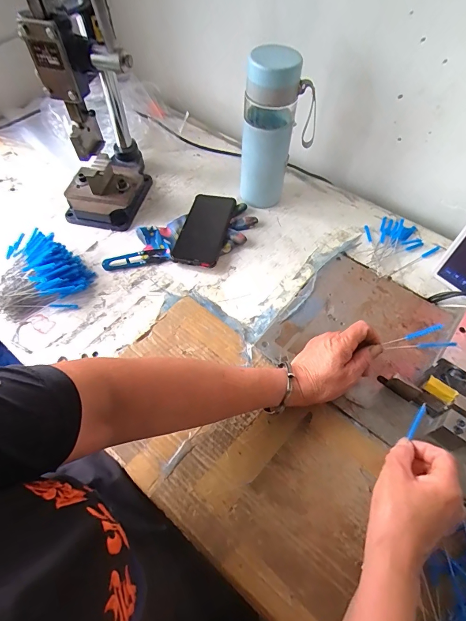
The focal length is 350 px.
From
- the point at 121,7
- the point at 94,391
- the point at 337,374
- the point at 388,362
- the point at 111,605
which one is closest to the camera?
the point at 111,605

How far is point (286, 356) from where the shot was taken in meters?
0.468

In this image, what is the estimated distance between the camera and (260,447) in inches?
16.14

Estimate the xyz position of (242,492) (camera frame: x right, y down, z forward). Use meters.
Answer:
(0.011, 0.202, 0.385)

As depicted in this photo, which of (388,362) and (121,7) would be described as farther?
(121,7)

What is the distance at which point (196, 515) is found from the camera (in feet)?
1.227

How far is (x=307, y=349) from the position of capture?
436mm

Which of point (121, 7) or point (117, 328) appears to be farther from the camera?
point (121, 7)

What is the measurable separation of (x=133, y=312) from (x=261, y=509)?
0.308 m

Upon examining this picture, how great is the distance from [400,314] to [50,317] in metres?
0.507

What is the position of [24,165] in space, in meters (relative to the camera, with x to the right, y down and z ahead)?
(-0.399, -0.278, 0.665)

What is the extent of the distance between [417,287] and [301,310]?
0.644ft

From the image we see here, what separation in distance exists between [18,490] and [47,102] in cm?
72.0

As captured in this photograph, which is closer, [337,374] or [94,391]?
[94,391]

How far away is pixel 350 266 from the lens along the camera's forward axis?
54.9 centimetres

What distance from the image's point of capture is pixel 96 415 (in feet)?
0.943

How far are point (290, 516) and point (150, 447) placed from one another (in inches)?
6.84

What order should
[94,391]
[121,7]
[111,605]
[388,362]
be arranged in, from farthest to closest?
1. [121,7]
2. [388,362]
3. [94,391]
4. [111,605]

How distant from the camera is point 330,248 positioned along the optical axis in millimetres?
589

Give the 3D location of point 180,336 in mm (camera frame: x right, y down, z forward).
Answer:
(-73, 36, 487)

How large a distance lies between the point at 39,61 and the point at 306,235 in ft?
1.438

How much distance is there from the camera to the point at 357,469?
1.303ft

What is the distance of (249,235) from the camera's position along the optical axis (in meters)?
0.594
